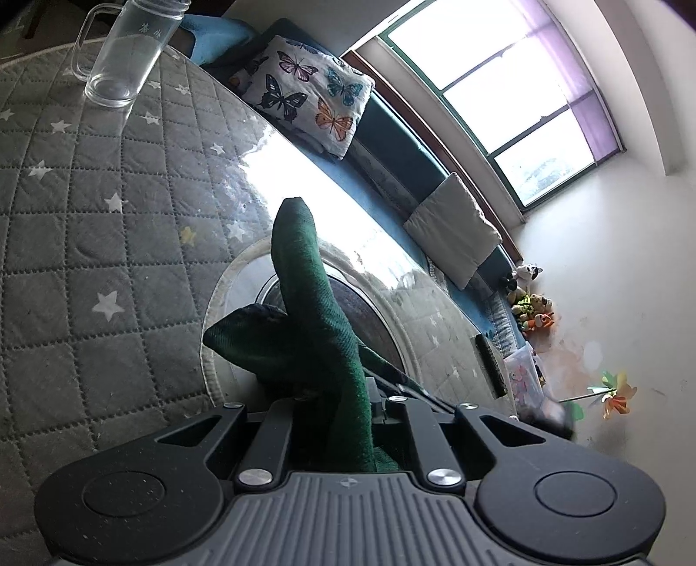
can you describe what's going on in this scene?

a black gripper is holding a dark green cloth over a table with a grey quilted cover. behind it there's a blue sofa with cushions under a big window. some toys and a colourful pinwheel are off to the right.

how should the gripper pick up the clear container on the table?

grip it gently by the handle or around the body and keep it upright, since it could be breakable.

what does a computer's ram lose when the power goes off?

the data stored in it

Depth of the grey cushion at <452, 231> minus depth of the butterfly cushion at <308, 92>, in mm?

620 mm

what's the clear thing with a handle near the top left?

it's a see-through jug or mug standing on the table.

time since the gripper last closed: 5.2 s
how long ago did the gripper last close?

5.2 seconds ago

